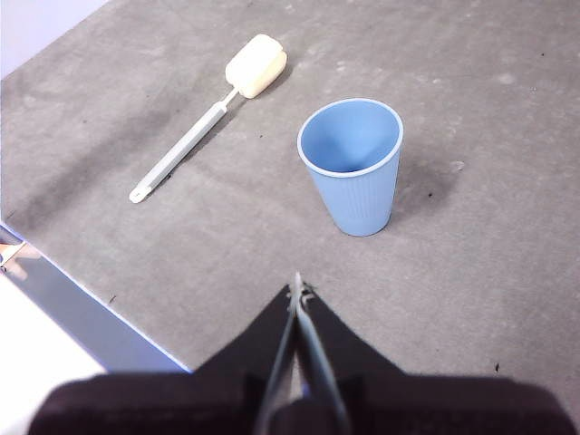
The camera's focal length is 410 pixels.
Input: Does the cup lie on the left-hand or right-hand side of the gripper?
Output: Right
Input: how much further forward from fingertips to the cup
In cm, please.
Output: 24.3cm
